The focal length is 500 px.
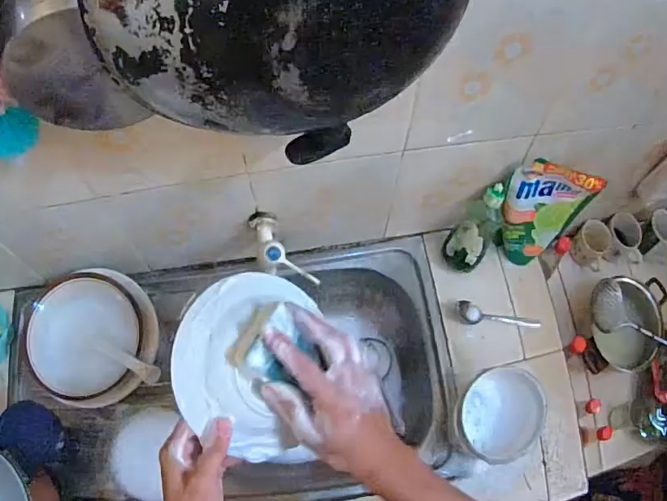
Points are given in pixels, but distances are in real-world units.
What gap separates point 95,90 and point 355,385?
353mm

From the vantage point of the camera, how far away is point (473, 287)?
2.719ft

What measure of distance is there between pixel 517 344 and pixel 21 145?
2.512 feet

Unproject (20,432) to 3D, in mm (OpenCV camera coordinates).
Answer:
(-437, 275, 587)

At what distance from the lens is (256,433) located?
480 mm

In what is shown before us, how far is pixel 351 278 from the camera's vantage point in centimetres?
90.0

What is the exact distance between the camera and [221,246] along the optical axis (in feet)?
2.50

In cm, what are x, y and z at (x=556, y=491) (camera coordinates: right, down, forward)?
(38.5, 38.3, 69.0)

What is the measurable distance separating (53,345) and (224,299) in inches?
14.91

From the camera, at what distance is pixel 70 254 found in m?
0.72

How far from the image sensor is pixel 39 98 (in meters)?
0.33

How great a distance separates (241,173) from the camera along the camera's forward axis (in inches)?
23.90

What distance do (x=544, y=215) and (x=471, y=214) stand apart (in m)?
0.13

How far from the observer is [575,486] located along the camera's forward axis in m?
0.69

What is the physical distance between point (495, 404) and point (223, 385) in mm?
426

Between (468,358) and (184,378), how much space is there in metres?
0.49

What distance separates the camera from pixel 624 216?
0.96 meters

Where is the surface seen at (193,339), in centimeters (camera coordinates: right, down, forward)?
(-13.5, 8.8, 47.1)
